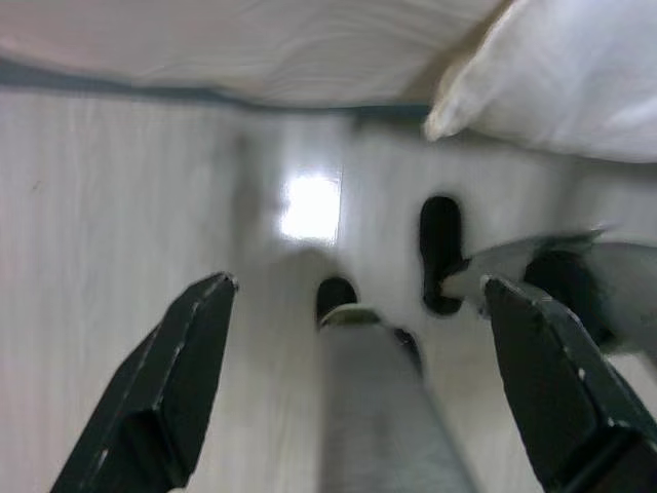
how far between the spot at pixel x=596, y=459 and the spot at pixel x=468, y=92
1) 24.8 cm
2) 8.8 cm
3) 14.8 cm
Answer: 1) 24.8 cm
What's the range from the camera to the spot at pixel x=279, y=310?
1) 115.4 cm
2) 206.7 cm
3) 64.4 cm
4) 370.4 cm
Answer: 3) 64.4 cm
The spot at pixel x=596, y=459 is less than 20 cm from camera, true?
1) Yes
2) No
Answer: 1) Yes
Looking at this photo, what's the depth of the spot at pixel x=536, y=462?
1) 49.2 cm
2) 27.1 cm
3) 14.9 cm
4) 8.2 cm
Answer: 4) 8.2 cm
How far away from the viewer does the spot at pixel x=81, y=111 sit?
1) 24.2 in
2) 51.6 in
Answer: 1) 24.2 in
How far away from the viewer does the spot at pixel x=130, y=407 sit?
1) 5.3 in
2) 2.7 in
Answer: 2) 2.7 in
